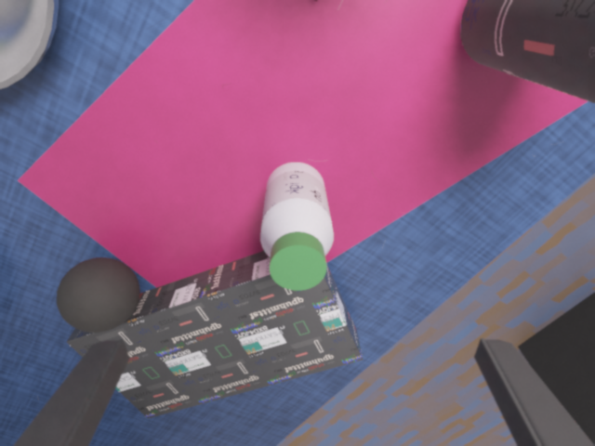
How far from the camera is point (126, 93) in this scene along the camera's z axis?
23.9 cm

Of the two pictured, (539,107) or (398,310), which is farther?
(398,310)

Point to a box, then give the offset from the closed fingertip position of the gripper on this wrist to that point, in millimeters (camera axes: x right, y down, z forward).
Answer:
[227, 336], offset (-58, 62, 212)

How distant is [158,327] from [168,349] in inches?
1.05

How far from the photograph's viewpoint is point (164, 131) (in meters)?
0.252

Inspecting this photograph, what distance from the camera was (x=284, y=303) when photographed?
0.287 meters

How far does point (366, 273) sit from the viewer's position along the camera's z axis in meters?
0.319

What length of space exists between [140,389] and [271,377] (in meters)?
0.120

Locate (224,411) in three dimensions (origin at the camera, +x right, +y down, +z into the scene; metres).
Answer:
(-0.082, 0.212, 0.418)

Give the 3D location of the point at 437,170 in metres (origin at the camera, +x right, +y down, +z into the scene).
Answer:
(0.102, -0.038, 0.270)

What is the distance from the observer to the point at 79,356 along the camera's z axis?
36.7 cm

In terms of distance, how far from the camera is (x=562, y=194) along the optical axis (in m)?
0.283

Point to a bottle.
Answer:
(297, 226)

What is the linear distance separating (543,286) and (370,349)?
1425 millimetres

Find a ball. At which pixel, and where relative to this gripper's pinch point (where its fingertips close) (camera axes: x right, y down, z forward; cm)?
[98, 295], offset (-14.2, 1.9, 16.9)

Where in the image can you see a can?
[535, 41]

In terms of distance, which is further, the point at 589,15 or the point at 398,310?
the point at 398,310

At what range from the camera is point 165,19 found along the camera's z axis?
21.8 centimetres

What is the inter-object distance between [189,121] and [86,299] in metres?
0.143

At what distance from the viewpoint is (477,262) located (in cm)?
31.6

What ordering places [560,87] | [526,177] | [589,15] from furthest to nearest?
[526,177], [560,87], [589,15]
